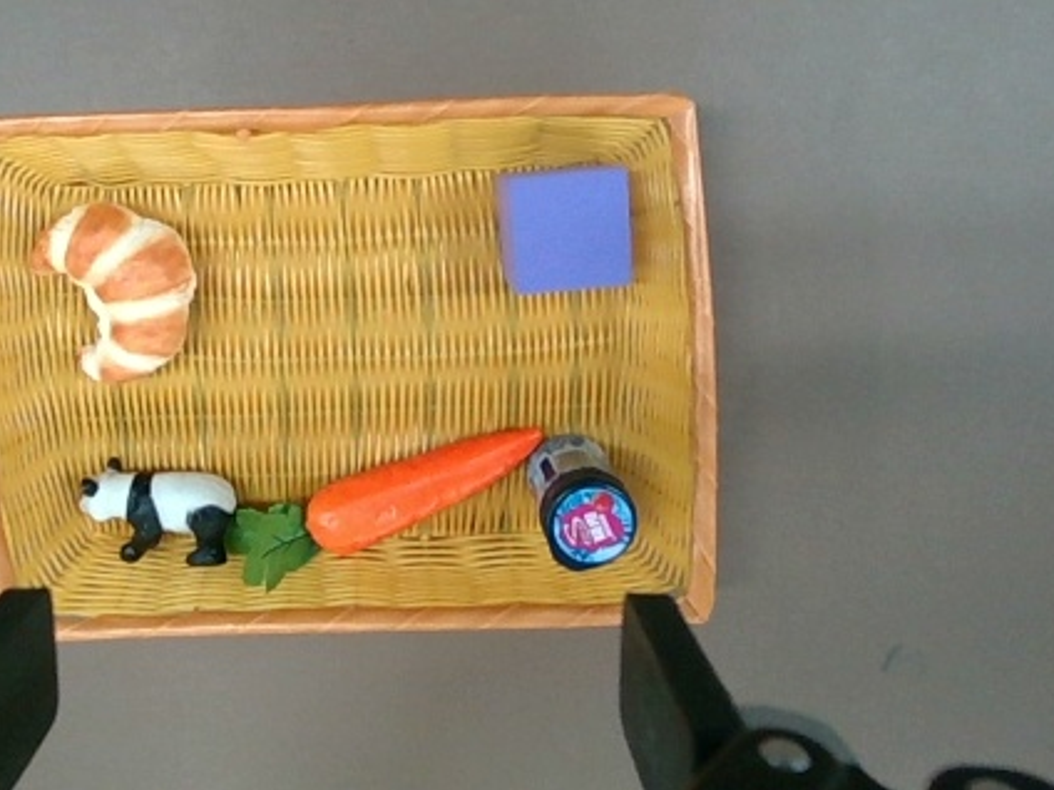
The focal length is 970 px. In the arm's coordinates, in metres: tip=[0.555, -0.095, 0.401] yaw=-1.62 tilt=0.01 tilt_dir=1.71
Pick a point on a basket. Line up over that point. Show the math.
Basket: pixel (359, 336)
Where the gripper would land: (386, 331)
Offset right in the image ≈ -0.016 m
Offset up in the image ≈ -0.003 m
Image right, in the arm's axes = (cos(yaw), sin(yaw)) = (cos(-1.62), sin(-1.62)) = (-0.049, -0.999)
Image up, in the arm's axes = (-sin(yaw), cos(yaw)) = (0.999, -0.049)
Move = offset right × image right + offset up × image up = -0.016 × (-0.049, -0.999) + (-0.003) × (0.999, -0.049) = (-0.002, 0.016) m
New position = tip + move = (0.555, -0.095) + (-0.002, 0.016) = (0.553, -0.079) m
Length of the move = √((-0.002)² + 0.016²) = 0.016 m
Lined up to begin with (within 0.02 m)? 0.016 < 0.02, so yes
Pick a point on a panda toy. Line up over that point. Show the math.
Panda toy: pixel (172, 500)
Where the gripper would land: (386, 331)
Offset right in the image ≈ -0.123 m
Offset up in the image ≈ -0.091 m
Image right, in the arm's axes = (cos(yaw), sin(yaw)) = (cos(-1.62), sin(-1.62)) = (-0.049, -0.999)
Image up, in the arm's axes = (-sin(yaw), cos(yaw)) = (0.999, -0.049)
Move = offset right × image right + offset up × image up = -0.123 × (-0.049, -0.999) + (-0.091) × (0.999, -0.049) = (-0.085, 0.127) m
New position = tip + move = (0.555, -0.095) + (-0.085, 0.127) = (0.470, 0.032) m
Length of the move = √((-0.085)² + 0.127²) = 0.153 m
Lined up to begin with (within 0.02 m)? 0.153 ≥ 0.02, so no
